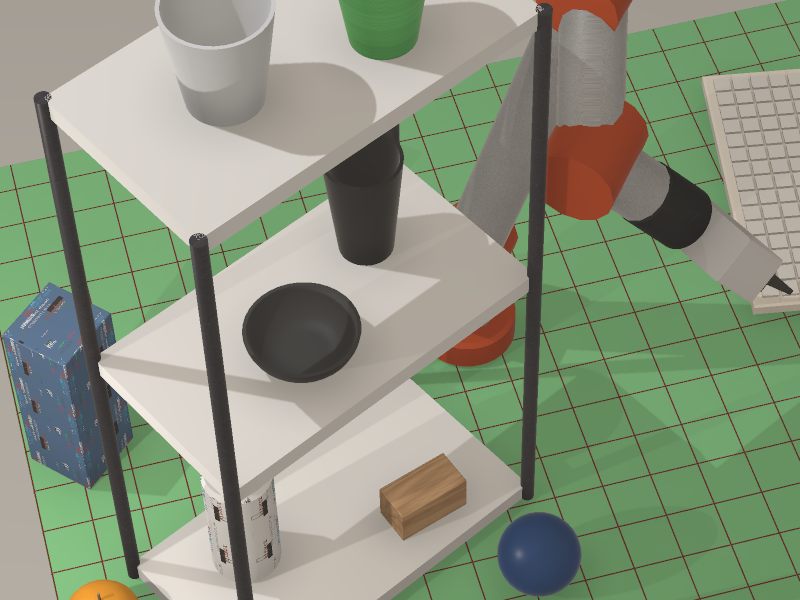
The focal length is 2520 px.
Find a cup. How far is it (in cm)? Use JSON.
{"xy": [366, 200], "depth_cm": 196.4}
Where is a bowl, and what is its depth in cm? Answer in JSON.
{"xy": [301, 332], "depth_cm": 199.6}
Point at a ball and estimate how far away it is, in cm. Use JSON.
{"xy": [539, 554], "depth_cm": 216.6}
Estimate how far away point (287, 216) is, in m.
2.492
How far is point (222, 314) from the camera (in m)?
2.014
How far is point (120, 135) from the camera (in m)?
1.728
